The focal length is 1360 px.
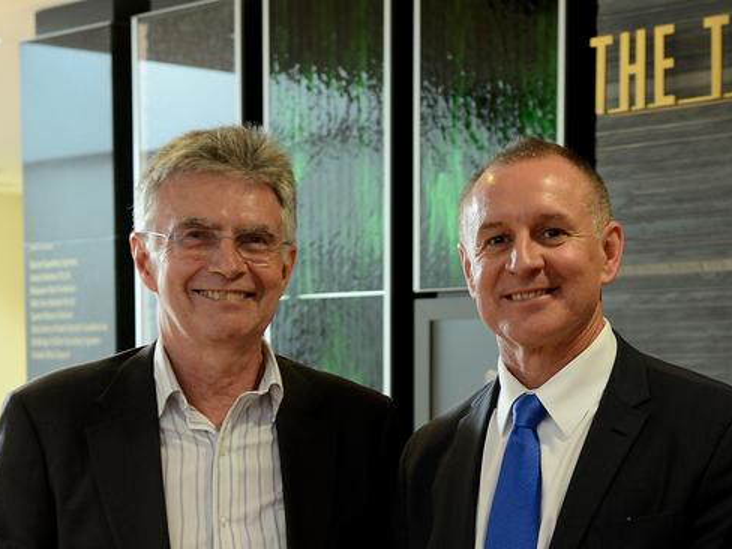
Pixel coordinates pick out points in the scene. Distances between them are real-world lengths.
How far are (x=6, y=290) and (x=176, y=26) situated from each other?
280 inches

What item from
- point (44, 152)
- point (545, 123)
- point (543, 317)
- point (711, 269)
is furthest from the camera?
point (44, 152)

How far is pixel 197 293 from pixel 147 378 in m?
0.19

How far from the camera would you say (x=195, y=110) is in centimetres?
561

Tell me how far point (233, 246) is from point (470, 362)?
2.54 metres

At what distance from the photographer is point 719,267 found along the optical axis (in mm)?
3589

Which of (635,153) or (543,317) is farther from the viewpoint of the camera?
(635,153)

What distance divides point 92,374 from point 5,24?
437 centimetres

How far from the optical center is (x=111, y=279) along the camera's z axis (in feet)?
19.5

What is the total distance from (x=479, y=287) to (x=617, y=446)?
317 mm

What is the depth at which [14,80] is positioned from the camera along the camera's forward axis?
7.40 meters

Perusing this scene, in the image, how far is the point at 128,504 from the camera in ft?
7.08

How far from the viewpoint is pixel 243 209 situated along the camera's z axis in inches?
85.8

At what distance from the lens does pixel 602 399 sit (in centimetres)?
200

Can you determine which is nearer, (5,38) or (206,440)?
(206,440)

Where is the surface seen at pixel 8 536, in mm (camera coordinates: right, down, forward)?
(-565, 413, 2154)

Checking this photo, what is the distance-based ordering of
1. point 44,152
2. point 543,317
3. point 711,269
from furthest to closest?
point 44,152, point 711,269, point 543,317

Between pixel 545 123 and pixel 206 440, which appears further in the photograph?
pixel 545 123

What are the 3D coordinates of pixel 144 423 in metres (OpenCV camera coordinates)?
(-0.36, 0.24, 2.22)

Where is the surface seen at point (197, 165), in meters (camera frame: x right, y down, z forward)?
(-0.27, -0.18, 2.19)

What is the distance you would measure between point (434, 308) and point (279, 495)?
250 cm

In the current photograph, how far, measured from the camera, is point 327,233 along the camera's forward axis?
5.07 m

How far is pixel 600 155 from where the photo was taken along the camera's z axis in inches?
153
